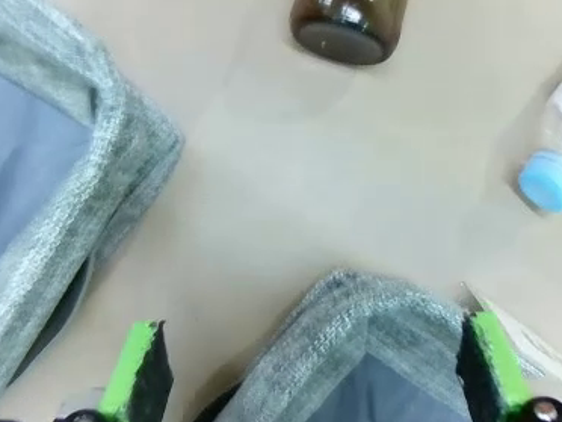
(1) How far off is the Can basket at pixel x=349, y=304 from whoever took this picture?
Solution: Depth: 19.8 centimetres.
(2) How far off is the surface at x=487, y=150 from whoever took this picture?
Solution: Depth: 29.3 centimetres.
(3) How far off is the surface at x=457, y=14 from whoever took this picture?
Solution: Depth: 29.5 centimetres.
